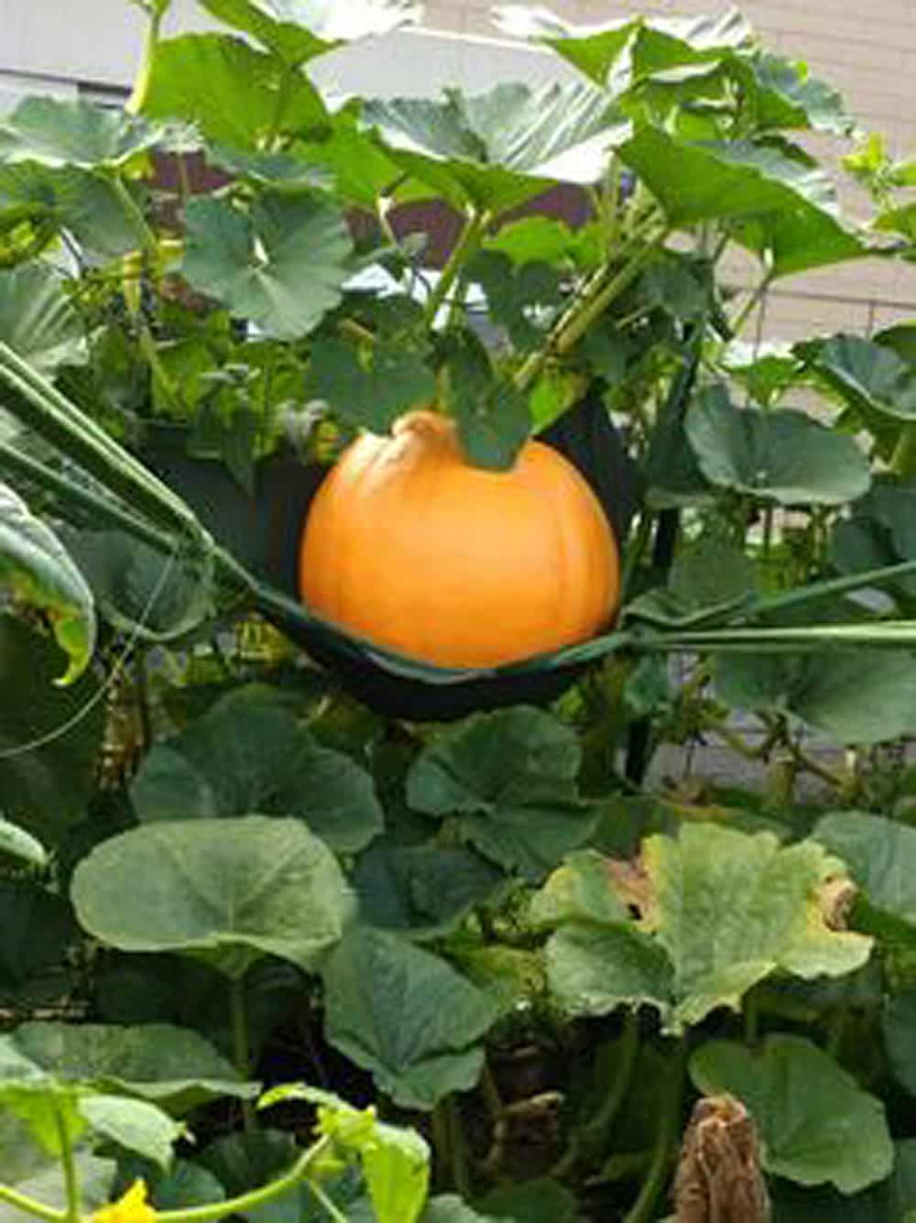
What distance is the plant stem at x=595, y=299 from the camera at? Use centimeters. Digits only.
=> 297.6
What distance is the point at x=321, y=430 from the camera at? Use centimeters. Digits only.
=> 309.1
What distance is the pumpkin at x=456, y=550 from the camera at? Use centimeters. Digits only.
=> 286.9
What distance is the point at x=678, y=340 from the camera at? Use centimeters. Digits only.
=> 307.1
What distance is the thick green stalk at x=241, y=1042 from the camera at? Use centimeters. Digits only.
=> 264.9
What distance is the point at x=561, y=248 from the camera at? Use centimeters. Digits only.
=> 306.2
